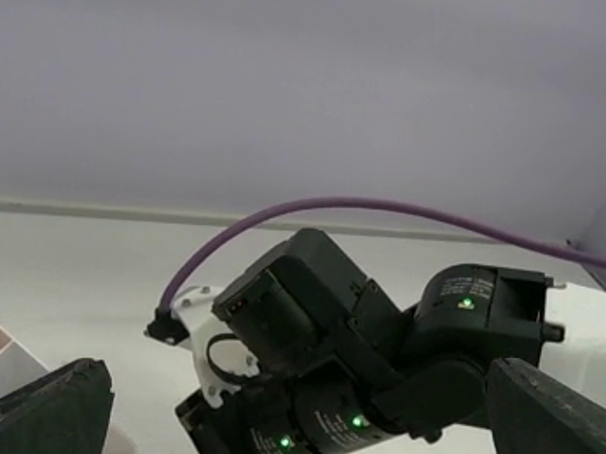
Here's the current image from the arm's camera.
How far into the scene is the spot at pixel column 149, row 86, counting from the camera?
Its depth is about 72.0 centimetres.

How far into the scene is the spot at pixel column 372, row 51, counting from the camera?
Its depth is about 77.7 centimetres.

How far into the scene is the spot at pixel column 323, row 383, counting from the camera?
Its depth is about 33.4 centimetres.

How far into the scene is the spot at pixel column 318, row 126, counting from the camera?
Its depth is about 81.2 centimetres.

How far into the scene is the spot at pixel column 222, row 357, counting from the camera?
Its depth is about 38.6 centimetres.

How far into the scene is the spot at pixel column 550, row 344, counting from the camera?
Its depth is about 28.8 centimetres.

